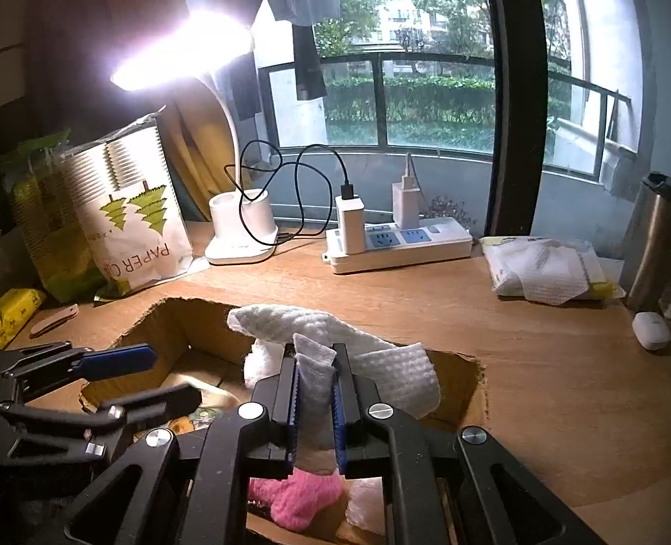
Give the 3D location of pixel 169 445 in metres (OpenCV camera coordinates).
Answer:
(-0.041, 0.044, 0.059)

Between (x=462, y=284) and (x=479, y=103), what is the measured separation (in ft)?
1.077

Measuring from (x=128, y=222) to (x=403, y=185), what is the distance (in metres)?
0.352

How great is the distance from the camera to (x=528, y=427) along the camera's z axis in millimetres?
179

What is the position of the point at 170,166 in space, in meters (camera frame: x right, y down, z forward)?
(-0.274, -0.179, 0.433)

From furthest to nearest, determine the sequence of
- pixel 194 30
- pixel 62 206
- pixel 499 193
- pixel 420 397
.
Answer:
1. pixel 499 193
2. pixel 62 206
3. pixel 194 30
4. pixel 420 397

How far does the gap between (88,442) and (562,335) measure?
0.371m

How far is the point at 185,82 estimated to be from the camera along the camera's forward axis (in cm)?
33.2

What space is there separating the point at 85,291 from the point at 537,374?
0.587 m

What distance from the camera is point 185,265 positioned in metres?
0.391

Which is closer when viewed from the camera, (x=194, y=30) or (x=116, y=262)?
(x=194, y=30)

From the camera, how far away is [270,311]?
0.440 ft

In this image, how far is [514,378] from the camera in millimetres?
220

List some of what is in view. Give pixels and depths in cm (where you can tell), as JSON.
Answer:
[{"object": "pink plush", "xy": [299, 495], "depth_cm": 13.5}, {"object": "white earbud case", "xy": [652, 330]}, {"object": "white waffle cloth", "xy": [368, 355], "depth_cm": 13.1}]

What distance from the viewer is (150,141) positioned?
0.294 m

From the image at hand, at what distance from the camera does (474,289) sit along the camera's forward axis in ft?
1.059

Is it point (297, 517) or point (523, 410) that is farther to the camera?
point (523, 410)

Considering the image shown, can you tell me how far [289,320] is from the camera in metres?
0.133
